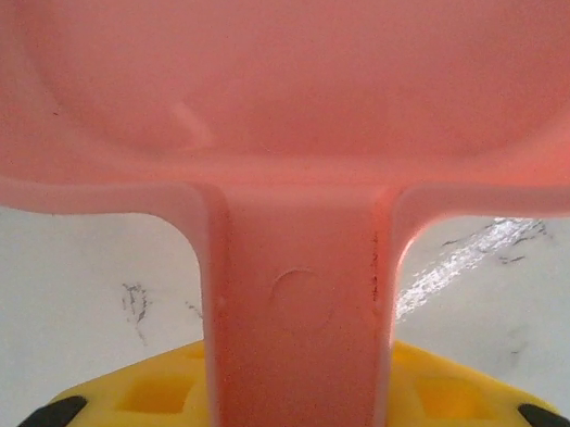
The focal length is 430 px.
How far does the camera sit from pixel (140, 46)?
9 cm
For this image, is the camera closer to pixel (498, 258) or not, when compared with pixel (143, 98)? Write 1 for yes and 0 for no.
0
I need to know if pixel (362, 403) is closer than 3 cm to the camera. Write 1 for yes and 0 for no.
0
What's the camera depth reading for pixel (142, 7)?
9 cm
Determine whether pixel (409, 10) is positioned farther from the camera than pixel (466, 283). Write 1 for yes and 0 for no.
0
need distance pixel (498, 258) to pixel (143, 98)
10 cm
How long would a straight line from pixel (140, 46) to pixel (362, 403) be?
8 cm
